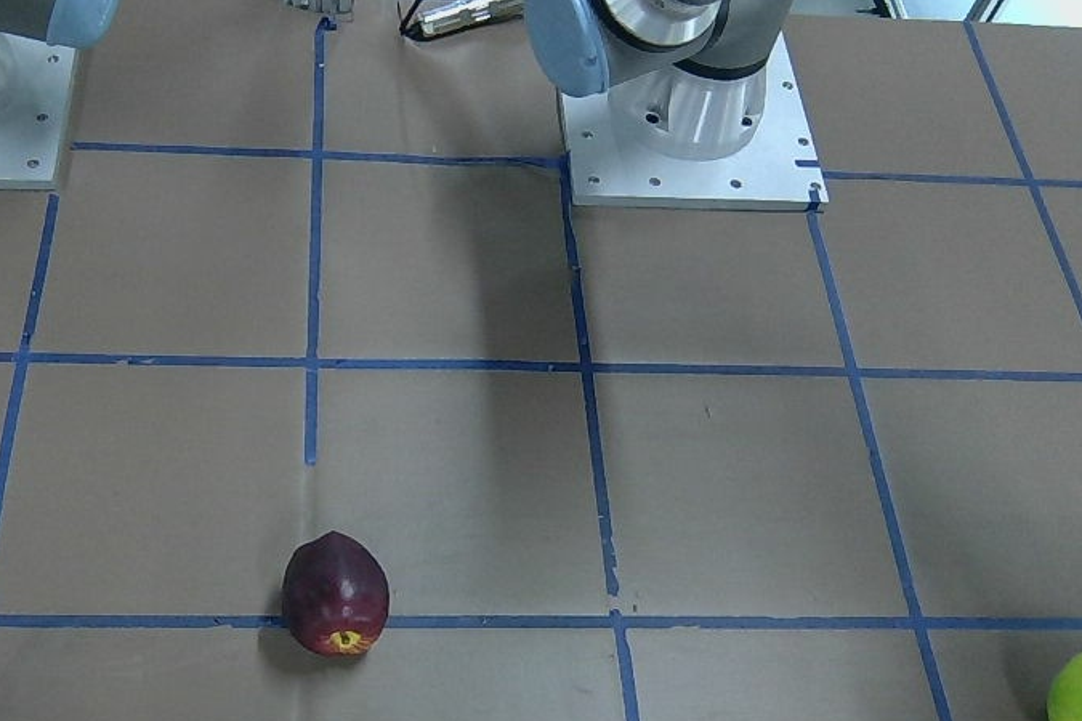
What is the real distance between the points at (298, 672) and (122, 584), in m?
0.155
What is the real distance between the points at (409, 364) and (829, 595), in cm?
39.4
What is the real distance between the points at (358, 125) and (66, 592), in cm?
54.7
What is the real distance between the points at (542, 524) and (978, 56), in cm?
77.3
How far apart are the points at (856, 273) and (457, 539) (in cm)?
47.6
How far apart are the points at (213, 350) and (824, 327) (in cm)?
55.3
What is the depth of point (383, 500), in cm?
90.8
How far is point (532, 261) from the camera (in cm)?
103.9
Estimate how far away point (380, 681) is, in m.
0.831
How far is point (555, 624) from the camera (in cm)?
86.2
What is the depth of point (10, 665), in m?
0.827
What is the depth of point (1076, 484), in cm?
94.7
